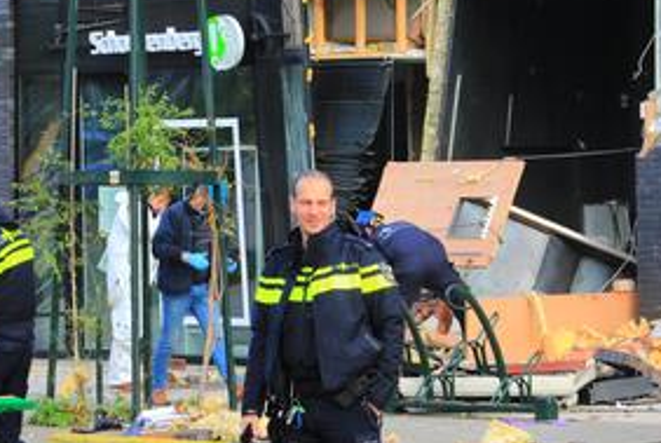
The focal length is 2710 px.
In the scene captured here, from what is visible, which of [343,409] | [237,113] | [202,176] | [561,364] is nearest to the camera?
[343,409]

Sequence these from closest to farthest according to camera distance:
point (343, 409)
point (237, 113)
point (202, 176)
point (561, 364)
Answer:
point (343, 409) < point (202, 176) < point (561, 364) < point (237, 113)

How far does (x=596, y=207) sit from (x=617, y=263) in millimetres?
1443

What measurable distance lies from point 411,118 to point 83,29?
3.80 m

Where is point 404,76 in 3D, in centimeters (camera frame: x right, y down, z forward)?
(69, -135, 2526)

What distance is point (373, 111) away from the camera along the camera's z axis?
82.5 feet

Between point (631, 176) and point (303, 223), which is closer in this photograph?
point (303, 223)

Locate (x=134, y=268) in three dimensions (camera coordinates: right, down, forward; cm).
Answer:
(-134, 32, 1848)

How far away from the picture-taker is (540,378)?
2098cm

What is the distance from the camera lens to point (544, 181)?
25.8 metres

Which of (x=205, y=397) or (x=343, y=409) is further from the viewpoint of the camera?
(x=205, y=397)

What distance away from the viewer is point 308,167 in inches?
999

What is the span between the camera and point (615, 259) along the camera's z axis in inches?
961

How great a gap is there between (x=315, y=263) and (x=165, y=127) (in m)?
9.01

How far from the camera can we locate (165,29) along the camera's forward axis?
26.3m

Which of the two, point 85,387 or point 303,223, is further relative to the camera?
point 85,387

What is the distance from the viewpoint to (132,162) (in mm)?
19256

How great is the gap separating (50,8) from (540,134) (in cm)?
513

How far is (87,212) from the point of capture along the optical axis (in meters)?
19.9

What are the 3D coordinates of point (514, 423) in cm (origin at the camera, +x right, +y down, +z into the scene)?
(135, 148, 2001)

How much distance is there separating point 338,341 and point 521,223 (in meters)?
13.4

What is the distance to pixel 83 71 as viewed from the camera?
27.3 meters

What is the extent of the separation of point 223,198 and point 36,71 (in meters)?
3.61
